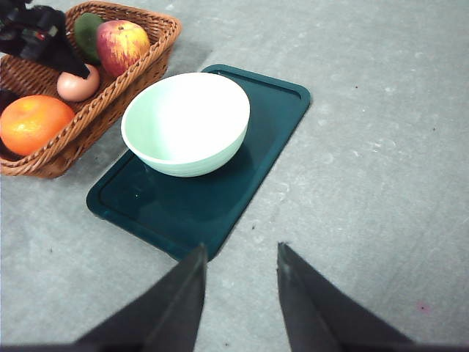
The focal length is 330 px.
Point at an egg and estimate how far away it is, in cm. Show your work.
Location: (74, 88)
Opposite edges: (57, 92), (99, 77)
Size in the image = sqrt((99 - 57)^2 + (92 - 77)^2) = 45 px
Physical size: about 5.6 cm
Distance from the camera = focal length * physical size / size in the image = 330 * 5.6 / 45 = 41.1 cm
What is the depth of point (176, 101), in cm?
39.2
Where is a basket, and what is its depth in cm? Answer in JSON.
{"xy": [97, 113], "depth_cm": 36.9}
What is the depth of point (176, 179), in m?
0.371
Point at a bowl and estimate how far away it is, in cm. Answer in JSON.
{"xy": [185, 125], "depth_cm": 39.8}
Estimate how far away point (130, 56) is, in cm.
42.3
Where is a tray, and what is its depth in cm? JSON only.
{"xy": [176, 214], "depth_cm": 34.3}
